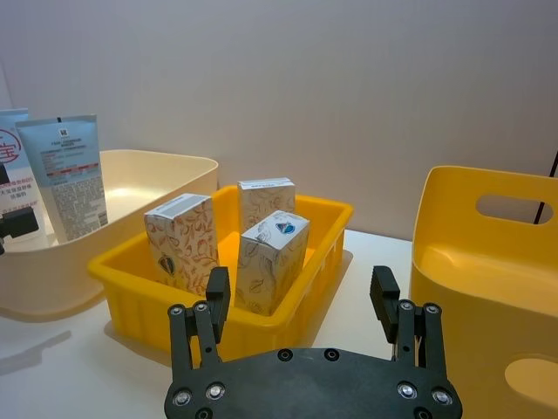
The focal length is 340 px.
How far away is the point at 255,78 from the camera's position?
497 millimetres

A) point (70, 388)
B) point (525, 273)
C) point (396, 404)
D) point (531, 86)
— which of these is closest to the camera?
point (396, 404)

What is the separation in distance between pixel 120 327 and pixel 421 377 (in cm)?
27.5

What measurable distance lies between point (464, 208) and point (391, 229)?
4.08 inches

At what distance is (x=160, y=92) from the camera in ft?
1.869

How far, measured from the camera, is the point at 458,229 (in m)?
0.442

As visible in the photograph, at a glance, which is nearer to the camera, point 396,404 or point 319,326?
point 396,404

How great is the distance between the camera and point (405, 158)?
0.457m

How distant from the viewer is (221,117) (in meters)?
0.542

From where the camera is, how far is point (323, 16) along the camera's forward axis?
1.419 ft

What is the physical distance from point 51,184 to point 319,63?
1.143 ft

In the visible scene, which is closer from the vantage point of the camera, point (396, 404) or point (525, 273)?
point (396, 404)

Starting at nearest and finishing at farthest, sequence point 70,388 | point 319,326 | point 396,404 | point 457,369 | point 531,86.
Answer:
point 396,404 → point 457,369 → point 70,388 → point 319,326 → point 531,86

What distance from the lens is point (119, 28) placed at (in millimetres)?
554

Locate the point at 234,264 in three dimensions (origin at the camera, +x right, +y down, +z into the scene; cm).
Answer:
(-5.7, 6.8, 42.3)

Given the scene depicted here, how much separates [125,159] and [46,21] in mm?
280

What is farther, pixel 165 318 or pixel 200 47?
pixel 200 47

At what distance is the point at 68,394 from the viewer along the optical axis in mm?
256

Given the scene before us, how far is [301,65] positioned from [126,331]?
1.253ft

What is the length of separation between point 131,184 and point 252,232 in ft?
1.476

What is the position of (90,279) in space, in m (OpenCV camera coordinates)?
(-0.190, 0.070, 0.339)

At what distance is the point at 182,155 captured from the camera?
589 mm

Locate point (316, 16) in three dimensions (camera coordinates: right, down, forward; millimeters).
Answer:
(46, -248, 436)
